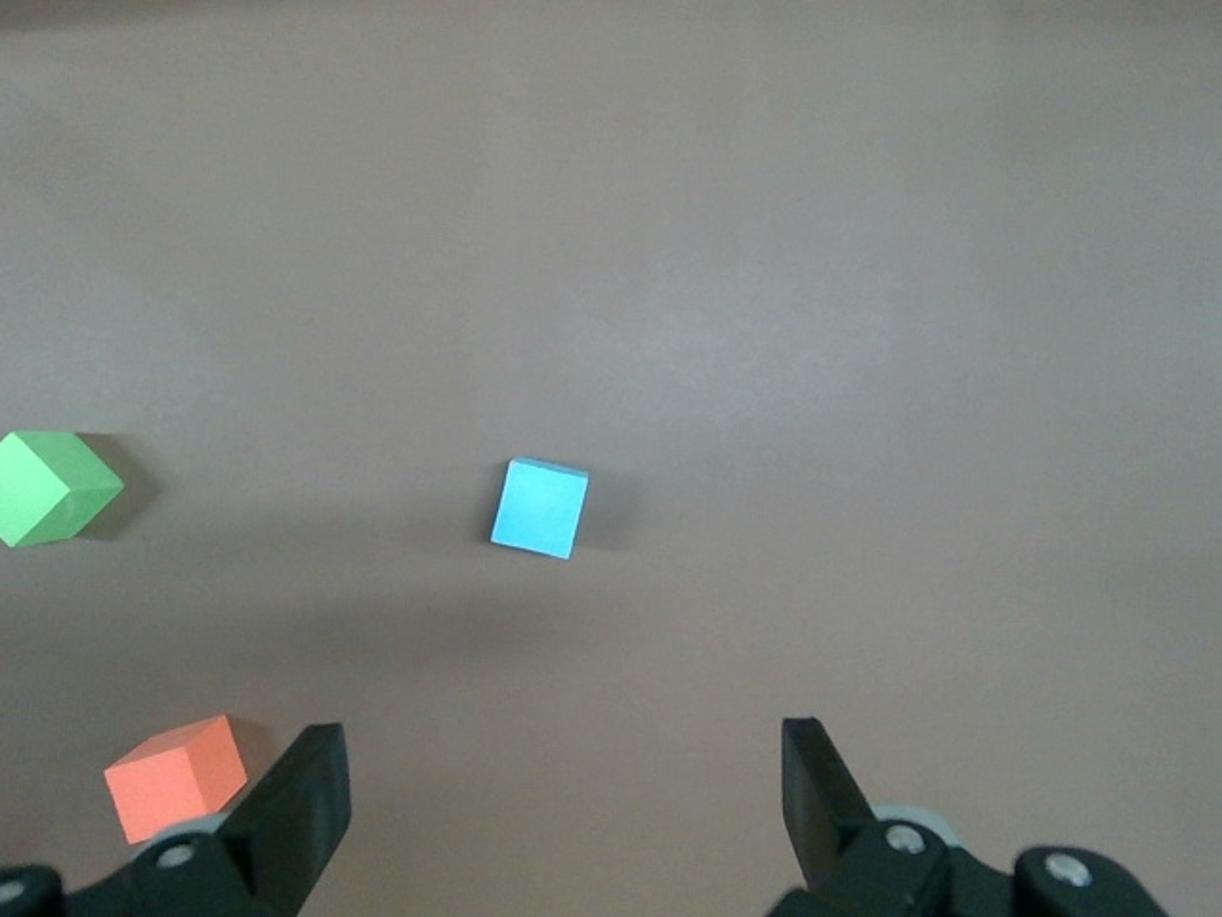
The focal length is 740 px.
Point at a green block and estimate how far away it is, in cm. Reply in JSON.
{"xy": [58, 486], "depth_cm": 52.4}
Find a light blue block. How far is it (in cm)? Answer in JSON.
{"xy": [545, 495], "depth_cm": 53.5}
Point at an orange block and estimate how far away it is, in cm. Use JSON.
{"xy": [184, 772], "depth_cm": 53.5}
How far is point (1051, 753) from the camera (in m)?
0.612
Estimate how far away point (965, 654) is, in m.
0.606
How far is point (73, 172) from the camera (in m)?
0.572
